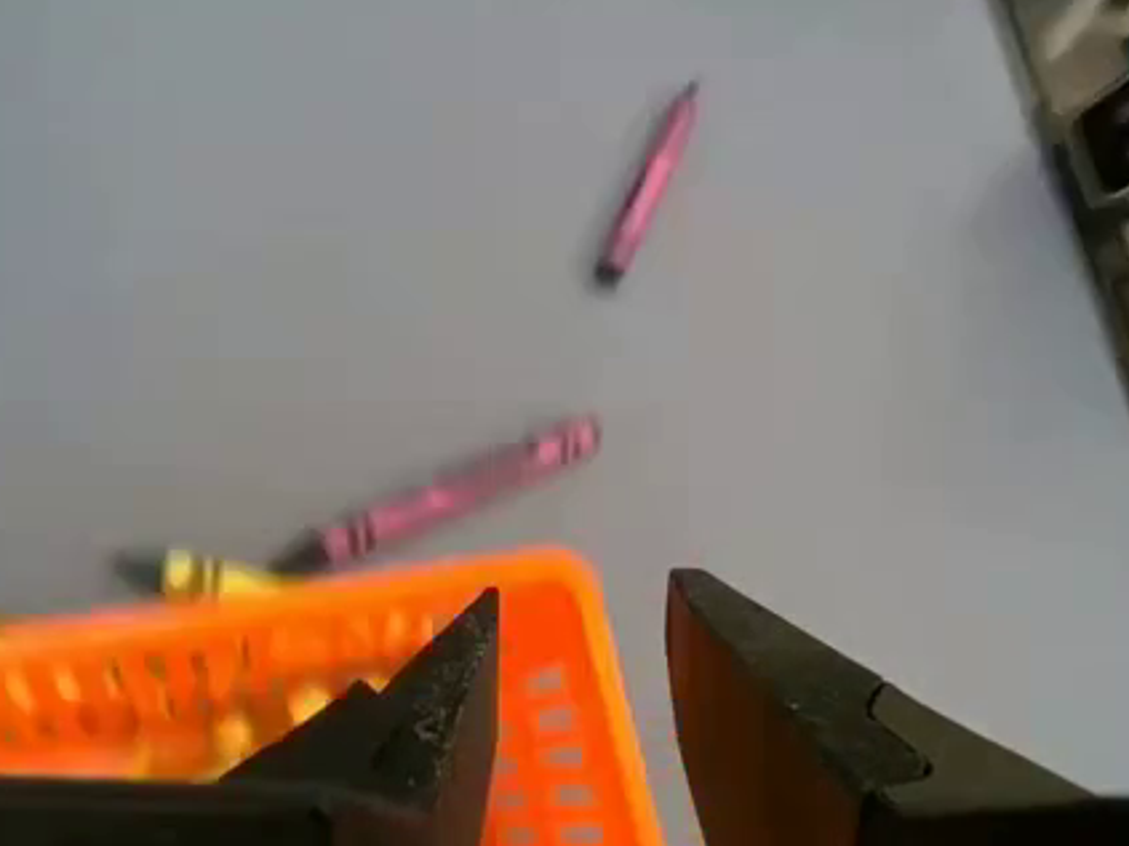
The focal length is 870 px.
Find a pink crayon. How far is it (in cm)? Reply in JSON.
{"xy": [556, 449], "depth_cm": 22.7}
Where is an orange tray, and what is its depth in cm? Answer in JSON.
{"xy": [110, 692], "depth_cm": 15.0}
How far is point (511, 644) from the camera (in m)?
0.169
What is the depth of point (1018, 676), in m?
0.255
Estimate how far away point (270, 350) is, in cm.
21.9
